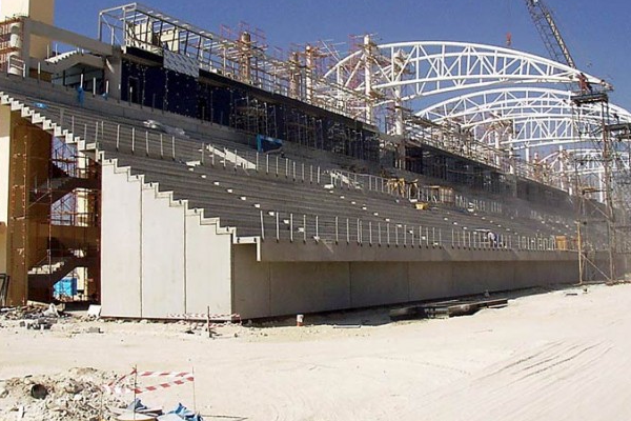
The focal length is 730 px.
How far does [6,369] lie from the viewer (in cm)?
1288

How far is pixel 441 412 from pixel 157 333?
1184 centimetres

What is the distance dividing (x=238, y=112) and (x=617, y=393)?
3278 centimetres

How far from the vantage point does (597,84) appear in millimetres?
55690

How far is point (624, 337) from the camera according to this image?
17.5 meters

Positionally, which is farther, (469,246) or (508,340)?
(469,246)

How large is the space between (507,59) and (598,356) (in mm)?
46248

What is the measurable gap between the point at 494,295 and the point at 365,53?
23579mm

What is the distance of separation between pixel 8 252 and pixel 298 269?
11842mm

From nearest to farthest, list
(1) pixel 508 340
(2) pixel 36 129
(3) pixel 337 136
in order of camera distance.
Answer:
1. (1) pixel 508 340
2. (2) pixel 36 129
3. (3) pixel 337 136

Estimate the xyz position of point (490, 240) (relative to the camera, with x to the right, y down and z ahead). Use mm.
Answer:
(10209, 1749, 42302)

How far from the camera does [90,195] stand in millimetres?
35587

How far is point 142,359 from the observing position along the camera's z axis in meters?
14.9

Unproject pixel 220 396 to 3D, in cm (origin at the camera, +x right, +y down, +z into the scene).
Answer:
(-146, 285, 1139)

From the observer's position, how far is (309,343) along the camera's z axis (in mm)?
18438

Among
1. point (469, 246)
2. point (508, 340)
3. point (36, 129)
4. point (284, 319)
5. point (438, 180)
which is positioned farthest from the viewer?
point (438, 180)

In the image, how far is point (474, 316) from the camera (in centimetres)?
2721

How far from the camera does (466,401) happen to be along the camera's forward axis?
10511 mm

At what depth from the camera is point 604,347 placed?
15.7 m

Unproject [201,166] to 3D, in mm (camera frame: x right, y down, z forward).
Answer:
(-4420, -1699, 28537)

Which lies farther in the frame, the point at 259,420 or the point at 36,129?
the point at 36,129

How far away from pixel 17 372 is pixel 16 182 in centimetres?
1837

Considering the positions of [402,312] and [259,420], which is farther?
[402,312]
